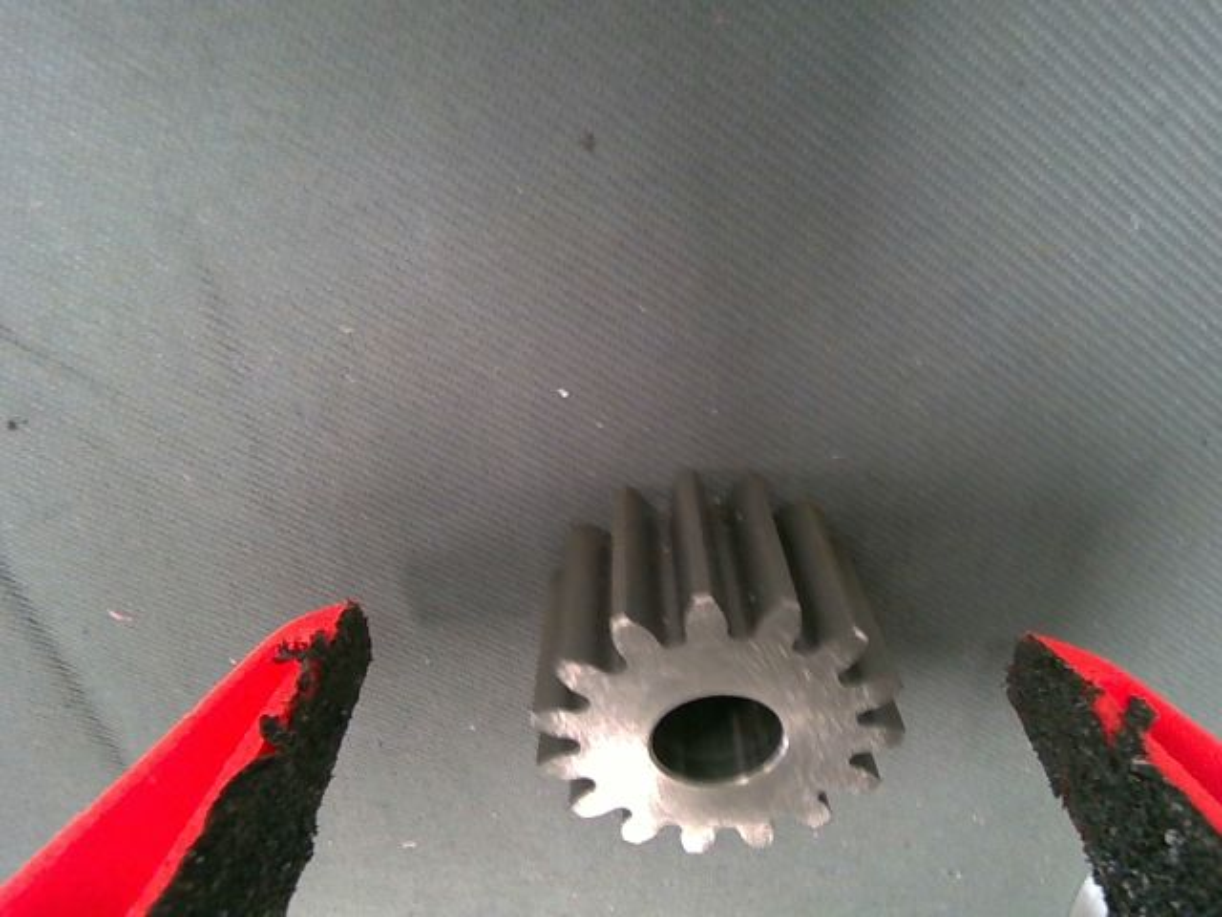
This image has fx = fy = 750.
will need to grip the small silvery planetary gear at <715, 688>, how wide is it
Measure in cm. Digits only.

3.9

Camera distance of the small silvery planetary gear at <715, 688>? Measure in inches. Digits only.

3.1

